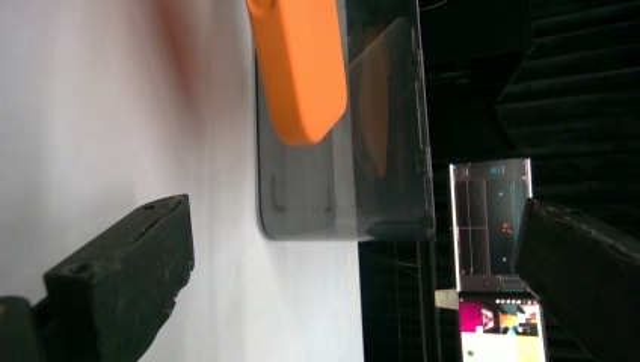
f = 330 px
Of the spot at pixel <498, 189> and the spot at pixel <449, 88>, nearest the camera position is the spot at pixel <498, 189>.
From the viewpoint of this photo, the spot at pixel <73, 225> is 9cm away.
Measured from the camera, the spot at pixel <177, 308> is 13cm away.
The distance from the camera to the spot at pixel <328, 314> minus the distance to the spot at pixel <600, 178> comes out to -139cm.
